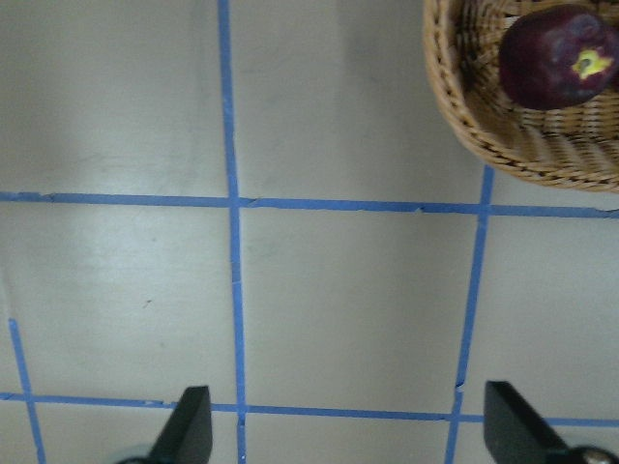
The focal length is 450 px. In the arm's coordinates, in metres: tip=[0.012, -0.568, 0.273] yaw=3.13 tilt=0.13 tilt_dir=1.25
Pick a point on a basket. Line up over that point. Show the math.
Basket: pixel (485, 136)
Spot straight below the gripper: (335, 222)
Offset right in the picture ~ 0.109 m
Offset up in the picture ~ 0.081 m
Picture right, in the arm's axes = (cos(yaw), sin(yaw)) = (cos(3.13), sin(3.13)) = (-1.000, 0.012)
Picture up, in the arm's axes = (-sin(yaw), cos(yaw)) = (-0.012, -1.000)
Move = offset right * picture right + offset up * picture up = 0.109 * (-1.000, 0.012) + 0.081 * (-0.012, -1.000) = (-0.110, -0.080) m
Target = tip + move = (0.012, -0.568) + (-0.110, -0.080) = (-0.098, -0.648) m
Length of the move = sqrt((-0.110)**2 + (-0.080)**2) = 0.136 m
Lined up before moving (within 0.02 m)? 0.136 >= 0.02, so no
